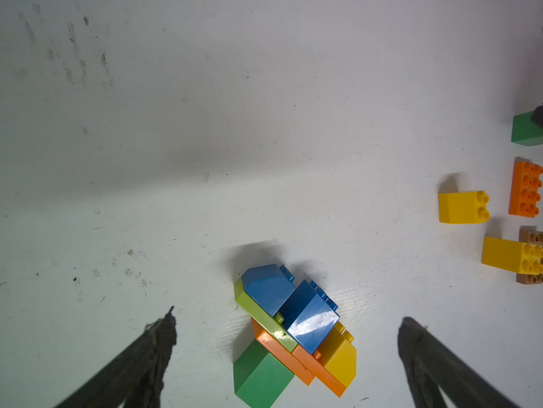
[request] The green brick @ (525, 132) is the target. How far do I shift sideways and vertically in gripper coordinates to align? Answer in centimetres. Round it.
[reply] 29 cm to the right, 3 cm up.
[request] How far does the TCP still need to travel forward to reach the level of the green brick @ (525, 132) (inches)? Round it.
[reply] 9 in.
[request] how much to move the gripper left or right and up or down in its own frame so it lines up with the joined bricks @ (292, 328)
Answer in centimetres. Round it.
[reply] 1 cm to the right, 8 cm down.
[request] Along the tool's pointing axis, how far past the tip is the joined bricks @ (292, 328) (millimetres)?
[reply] 60 mm.
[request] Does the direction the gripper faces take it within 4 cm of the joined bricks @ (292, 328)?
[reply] Nope.
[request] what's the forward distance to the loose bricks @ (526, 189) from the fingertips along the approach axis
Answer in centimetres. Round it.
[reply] 20 cm.
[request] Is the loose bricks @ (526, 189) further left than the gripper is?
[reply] Nope.
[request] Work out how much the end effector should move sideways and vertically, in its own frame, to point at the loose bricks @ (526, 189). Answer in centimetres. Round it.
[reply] 30 cm to the right, 3 cm down.
